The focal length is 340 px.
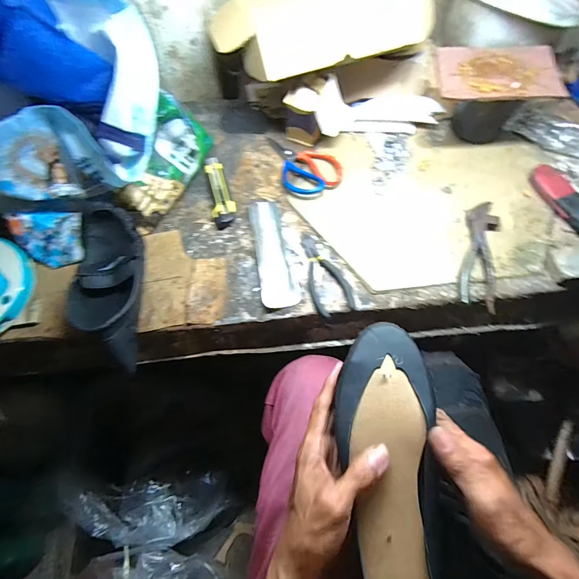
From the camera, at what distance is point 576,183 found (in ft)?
1.85

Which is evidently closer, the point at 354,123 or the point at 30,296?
the point at 30,296

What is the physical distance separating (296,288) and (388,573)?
1.114 ft

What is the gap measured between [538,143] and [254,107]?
53.3cm

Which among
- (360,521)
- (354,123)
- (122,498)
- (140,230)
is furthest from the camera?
(122,498)

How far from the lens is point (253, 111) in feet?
2.30

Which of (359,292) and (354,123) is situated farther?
(354,123)

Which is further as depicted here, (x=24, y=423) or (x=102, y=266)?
(x=24, y=423)

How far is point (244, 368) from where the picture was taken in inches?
33.97

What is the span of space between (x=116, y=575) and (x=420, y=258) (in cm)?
73.5

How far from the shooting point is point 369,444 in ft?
1.09

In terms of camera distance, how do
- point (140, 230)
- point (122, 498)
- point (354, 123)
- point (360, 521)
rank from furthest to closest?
point (122, 498), point (354, 123), point (140, 230), point (360, 521)

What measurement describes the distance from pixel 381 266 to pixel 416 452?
30.8 centimetres

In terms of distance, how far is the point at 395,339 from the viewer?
1.177 ft

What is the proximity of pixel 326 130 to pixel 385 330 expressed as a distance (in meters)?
0.41

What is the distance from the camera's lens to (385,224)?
1.909 feet

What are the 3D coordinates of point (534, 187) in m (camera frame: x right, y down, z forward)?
(0.401, -0.168, 0.563)

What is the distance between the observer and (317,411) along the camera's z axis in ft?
1.19

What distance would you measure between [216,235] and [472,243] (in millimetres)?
406

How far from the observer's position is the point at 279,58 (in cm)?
53.9

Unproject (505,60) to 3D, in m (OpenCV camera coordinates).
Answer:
(0.358, -0.379, 0.570)

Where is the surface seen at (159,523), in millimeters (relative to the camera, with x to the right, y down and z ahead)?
(-284, 511, 750)

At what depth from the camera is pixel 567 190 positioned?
53.9 cm
